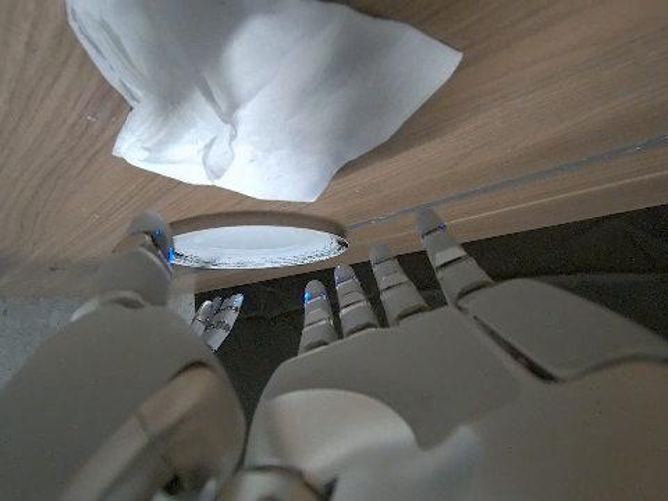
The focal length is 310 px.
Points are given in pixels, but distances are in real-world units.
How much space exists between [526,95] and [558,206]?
288mm

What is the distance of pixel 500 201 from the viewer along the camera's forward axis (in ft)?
1.179

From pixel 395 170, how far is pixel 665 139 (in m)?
0.199

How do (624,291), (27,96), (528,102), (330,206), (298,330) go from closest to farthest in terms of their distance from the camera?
(27,96) → (528,102) → (330,206) → (624,291) → (298,330)

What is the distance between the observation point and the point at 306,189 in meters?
0.238

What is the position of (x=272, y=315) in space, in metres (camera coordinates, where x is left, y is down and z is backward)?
(0.180, 0.171, -0.877)

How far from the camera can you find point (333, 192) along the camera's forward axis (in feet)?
0.925

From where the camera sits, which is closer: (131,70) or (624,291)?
(131,70)

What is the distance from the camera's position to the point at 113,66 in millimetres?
122

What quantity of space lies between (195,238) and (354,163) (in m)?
0.230

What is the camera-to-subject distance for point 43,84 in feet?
0.423

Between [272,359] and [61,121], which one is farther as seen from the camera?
[272,359]

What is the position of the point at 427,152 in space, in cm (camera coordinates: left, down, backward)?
(-6.7, -6.5, -22.9)

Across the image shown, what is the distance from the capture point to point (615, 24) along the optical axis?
139mm

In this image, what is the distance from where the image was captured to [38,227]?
28.8cm

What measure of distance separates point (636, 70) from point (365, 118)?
0.138 m

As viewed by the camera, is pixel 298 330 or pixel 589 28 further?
pixel 298 330

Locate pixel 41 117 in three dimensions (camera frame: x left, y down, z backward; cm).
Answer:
(14.6, -6.1, -14.7)

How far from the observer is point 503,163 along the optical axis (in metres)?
0.262

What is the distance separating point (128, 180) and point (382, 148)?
183 mm

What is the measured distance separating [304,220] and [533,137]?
21.4cm

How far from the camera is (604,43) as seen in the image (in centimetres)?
14.9

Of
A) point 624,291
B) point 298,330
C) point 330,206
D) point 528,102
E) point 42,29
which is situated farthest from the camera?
point 298,330
